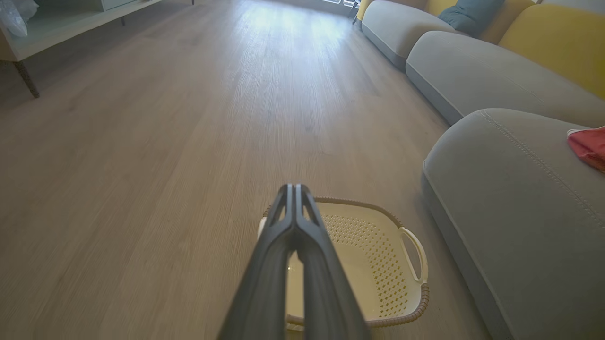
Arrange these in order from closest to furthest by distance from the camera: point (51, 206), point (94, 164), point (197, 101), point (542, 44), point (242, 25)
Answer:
point (51, 206) → point (94, 164) → point (197, 101) → point (542, 44) → point (242, 25)

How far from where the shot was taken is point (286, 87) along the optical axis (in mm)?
1193

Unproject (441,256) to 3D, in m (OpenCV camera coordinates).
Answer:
(0.392, 0.261, 0.639)

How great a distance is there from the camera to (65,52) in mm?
1067

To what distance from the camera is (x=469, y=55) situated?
108.6 centimetres

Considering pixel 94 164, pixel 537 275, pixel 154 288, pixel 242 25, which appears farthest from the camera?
pixel 242 25

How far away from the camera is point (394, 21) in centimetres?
177.1

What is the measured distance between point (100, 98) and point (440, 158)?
119.8 centimetres

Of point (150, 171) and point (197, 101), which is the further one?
point (197, 101)

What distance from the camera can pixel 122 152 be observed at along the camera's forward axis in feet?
2.275

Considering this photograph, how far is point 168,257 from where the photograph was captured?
49.8 centimetres

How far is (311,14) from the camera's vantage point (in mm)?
2691

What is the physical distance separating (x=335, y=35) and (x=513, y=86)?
1655 millimetres

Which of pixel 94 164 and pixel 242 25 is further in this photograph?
pixel 242 25

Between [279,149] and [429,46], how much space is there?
3.866ft

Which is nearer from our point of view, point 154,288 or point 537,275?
point 537,275

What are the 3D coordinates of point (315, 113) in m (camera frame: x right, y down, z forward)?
(0.066, -0.228, 1.060)

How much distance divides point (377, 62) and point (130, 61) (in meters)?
1.609

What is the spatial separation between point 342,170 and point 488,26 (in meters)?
1.624

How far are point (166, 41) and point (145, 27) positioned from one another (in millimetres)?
279

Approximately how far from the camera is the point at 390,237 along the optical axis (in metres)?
0.507

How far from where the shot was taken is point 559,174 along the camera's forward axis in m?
0.395

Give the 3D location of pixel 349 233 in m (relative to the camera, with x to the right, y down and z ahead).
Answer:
(0.117, 0.171, 0.565)
